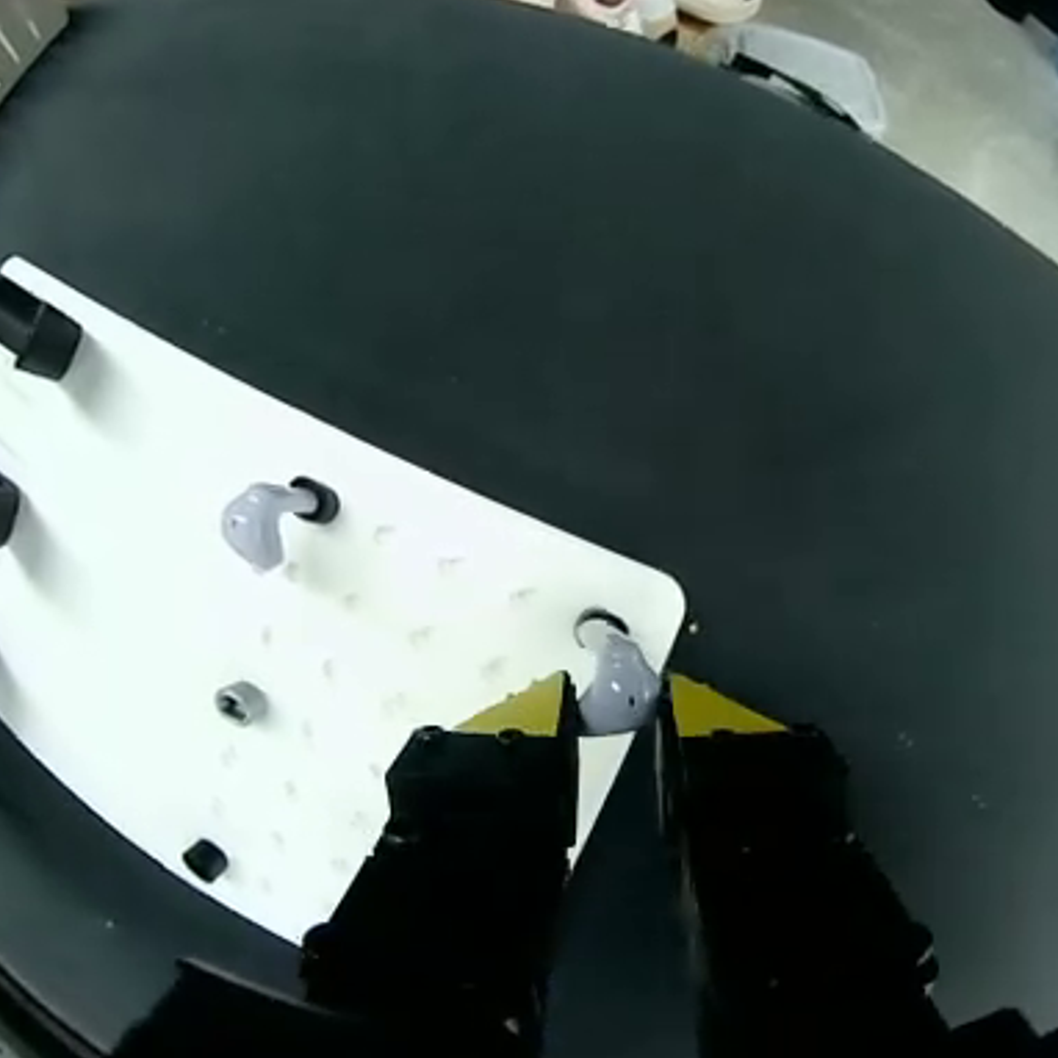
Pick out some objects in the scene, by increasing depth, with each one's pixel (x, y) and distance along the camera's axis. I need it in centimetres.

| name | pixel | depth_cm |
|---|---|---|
| small black cap | [203, 857] | 10.7 |
| gray metal nut | [239, 702] | 11.8 |

